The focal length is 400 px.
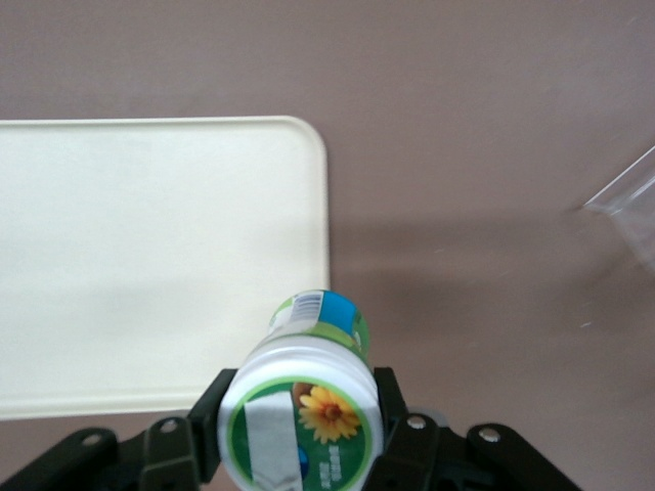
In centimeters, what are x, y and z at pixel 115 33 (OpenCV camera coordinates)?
(-17.3, -17.0, 31.1)

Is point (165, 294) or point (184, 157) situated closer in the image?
point (184, 157)

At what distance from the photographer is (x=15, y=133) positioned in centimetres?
32.0

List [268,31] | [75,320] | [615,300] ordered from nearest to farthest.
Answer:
[268,31] < [75,320] < [615,300]

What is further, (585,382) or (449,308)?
(585,382)

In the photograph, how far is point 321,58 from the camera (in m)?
0.33

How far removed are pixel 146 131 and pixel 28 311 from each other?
0.649 ft

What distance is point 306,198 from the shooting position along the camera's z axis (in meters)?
0.35

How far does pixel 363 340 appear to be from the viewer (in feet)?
0.63

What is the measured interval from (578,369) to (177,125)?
1.501 ft

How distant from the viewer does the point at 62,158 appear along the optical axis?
32.7 centimetres

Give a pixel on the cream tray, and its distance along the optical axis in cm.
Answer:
[154,256], 35.0 cm

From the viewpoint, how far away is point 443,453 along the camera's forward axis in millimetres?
98

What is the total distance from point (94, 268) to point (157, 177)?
101 mm

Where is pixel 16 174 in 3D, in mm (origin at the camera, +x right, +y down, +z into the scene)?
(-264, -60, 327)

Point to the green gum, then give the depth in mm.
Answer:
(302, 408), 122 mm

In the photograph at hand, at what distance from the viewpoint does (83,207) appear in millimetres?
337

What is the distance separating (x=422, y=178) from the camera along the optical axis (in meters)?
0.35

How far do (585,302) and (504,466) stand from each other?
37.4cm
